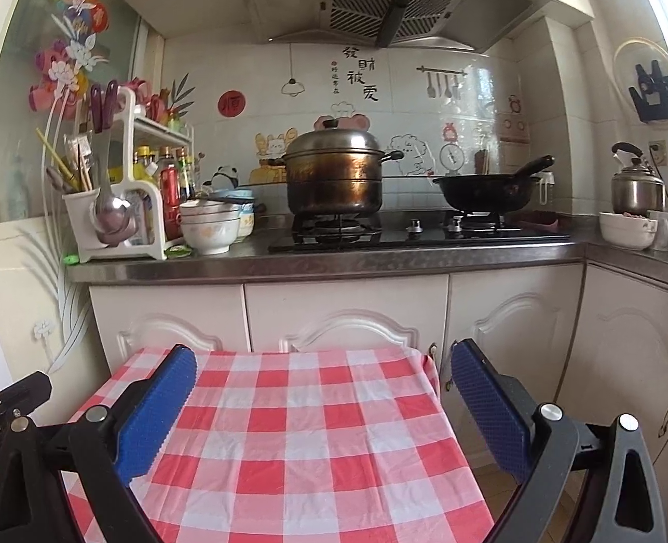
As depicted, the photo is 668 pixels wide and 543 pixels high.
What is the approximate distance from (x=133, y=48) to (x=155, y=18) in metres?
0.13

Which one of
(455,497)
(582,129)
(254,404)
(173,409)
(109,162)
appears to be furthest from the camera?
(582,129)

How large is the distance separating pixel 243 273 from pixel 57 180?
1.462 ft

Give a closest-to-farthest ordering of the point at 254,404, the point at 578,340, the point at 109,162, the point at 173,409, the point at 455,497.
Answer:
1. the point at 173,409
2. the point at 455,497
3. the point at 254,404
4. the point at 109,162
5. the point at 578,340

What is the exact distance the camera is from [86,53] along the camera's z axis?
51.2 cm

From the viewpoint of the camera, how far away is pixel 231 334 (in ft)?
2.03

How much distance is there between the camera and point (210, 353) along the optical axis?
0.61 meters

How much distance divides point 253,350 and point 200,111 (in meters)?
0.88

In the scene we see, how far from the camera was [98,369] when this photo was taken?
26.79 inches

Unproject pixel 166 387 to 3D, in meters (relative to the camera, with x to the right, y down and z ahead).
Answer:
(-0.055, 0.039, 0.090)

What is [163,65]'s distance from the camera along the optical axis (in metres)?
0.91

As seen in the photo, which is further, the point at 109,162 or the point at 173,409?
the point at 109,162

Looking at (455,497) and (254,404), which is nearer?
(455,497)

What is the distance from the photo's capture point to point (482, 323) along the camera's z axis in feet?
2.11

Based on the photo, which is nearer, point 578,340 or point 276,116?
point 578,340

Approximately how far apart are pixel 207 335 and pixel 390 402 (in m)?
0.39

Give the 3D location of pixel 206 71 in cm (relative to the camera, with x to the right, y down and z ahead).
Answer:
(-46.7, -73.4, 93.8)

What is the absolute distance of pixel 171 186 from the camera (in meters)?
0.68

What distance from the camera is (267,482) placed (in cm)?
30.5

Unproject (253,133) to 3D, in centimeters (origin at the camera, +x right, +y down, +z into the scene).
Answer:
(-27.9, -47.8, 100.9)

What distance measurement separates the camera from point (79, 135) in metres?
0.43

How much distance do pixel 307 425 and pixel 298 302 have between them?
0.26 metres

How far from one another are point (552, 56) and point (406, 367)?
1.17 metres
